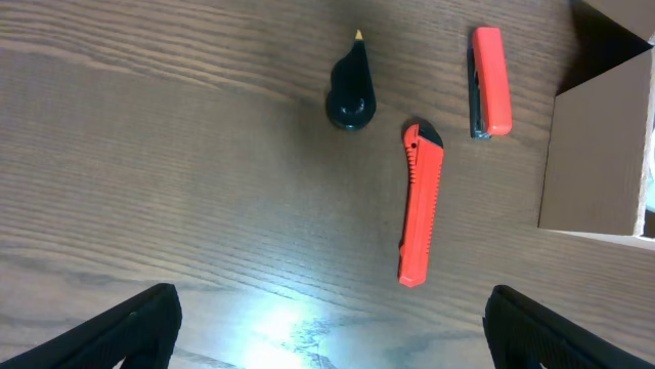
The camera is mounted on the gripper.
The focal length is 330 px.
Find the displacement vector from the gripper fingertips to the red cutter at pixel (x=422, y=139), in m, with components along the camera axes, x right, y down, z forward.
[0.086, -0.075, 0.211]
